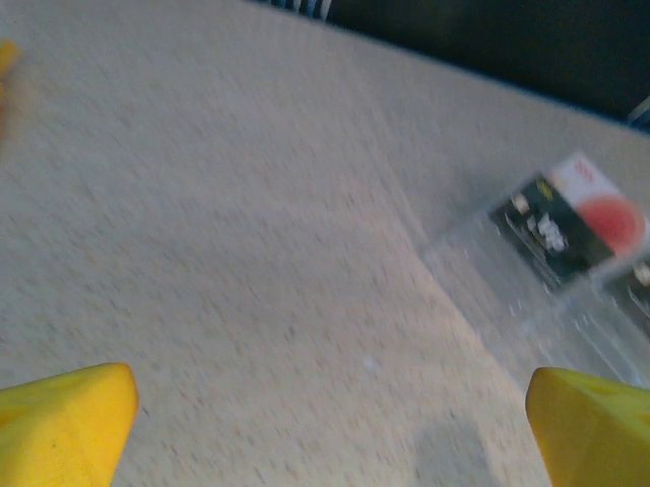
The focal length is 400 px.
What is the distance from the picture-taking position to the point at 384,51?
0.515m

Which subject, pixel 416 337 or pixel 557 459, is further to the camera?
pixel 416 337

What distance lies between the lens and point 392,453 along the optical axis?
27.2cm

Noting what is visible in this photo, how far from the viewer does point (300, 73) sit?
1.464ft

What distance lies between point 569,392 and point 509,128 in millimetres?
500

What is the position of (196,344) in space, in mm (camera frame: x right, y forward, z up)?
(-89, 273, -70)

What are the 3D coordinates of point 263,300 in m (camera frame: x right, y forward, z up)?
(-0.047, 0.301, -0.044)

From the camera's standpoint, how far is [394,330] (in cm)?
31.9

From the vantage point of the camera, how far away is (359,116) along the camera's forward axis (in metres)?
0.437

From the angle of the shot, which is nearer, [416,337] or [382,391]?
[382,391]

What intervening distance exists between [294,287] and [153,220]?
12.2 cm

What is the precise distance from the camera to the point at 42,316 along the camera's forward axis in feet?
0.835

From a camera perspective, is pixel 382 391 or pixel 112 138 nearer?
pixel 382 391

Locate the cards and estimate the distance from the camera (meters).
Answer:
(573, 218), 0.314 meters

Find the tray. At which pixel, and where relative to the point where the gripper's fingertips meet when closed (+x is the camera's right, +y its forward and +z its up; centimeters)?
(538, 299), offset (18.0, 24.1, -1.4)

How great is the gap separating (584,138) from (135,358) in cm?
60.6

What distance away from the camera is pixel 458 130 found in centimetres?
47.4

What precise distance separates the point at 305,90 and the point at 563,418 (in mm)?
414

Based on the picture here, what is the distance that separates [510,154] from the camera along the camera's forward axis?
0.478m
